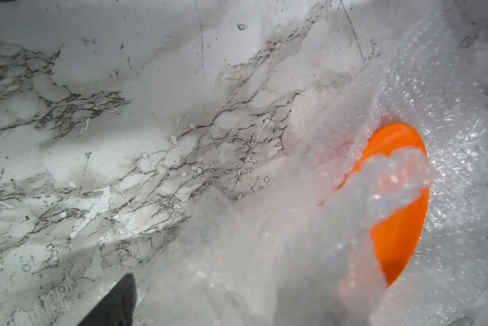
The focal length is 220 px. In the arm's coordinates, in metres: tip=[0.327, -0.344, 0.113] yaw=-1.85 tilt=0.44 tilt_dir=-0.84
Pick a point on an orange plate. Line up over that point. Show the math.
Orange plate: pixel (395, 249)
Where the gripper would land: (185, 208)
Gap right in the image: about 0.213 m
Gap up in the image: about -0.050 m
Image right, in the arm's axes = (cos(yaw), sin(yaw)) = (cos(-1.85), sin(-1.85)) = (-0.276, -0.961)
Image up, in the arm's axes = (-sin(yaw), cos(yaw)) = (0.961, -0.276)
Move = gap right * image right + gap up * image up = 0.213 * (-0.276, -0.961) + (-0.050) * (0.961, -0.276) = (-0.107, -0.191) m
New position = tip + move = (0.327, -0.344) + (-0.107, -0.191) = (0.220, -0.535) m
Distance to move = sqrt((-0.107)^2 + (-0.191)^2) = 0.219 m
Lined up before the move (within 0.02 m)? 0.219 >= 0.02, so no
